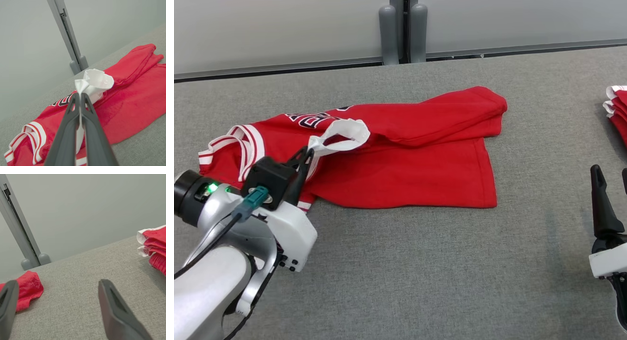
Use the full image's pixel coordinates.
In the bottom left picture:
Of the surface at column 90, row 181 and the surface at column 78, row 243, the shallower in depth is the surface at column 90, row 181.
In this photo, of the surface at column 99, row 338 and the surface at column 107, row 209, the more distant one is the surface at column 107, row 209.
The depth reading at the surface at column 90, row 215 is 25.4 in.
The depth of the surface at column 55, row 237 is 26.4 in.
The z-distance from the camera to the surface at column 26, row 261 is 27.7 in.
